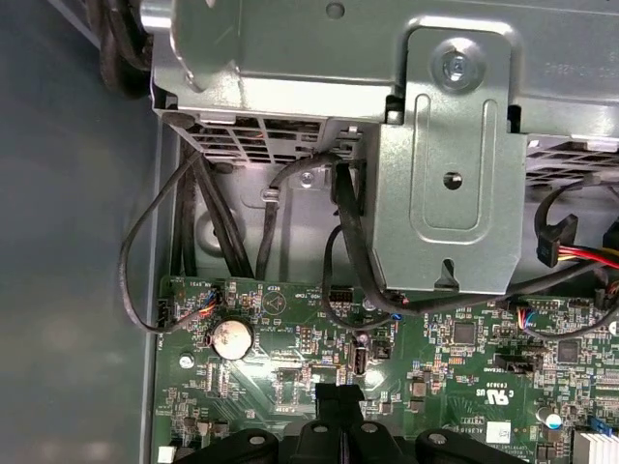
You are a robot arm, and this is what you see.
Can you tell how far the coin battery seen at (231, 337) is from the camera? 19 cm
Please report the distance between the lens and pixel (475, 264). 12 cm
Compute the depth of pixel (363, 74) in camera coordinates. 12 cm
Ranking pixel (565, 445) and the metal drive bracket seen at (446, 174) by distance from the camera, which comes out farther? pixel (565, 445)
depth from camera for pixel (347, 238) 13 cm
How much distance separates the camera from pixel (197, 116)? 13 cm
